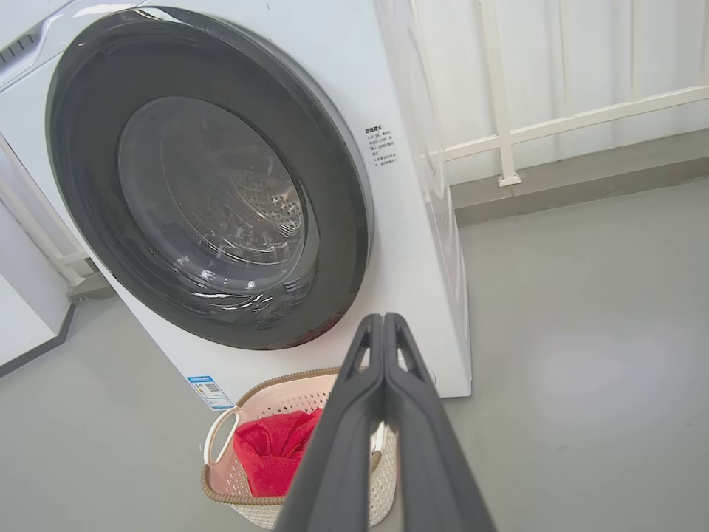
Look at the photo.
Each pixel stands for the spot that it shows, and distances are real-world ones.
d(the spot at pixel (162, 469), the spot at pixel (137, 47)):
76.5 cm
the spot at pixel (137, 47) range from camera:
38.7 cm
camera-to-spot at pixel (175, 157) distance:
53.9 cm
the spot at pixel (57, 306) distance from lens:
158.6 cm
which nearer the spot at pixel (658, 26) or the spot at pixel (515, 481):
the spot at pixel (515, 481)
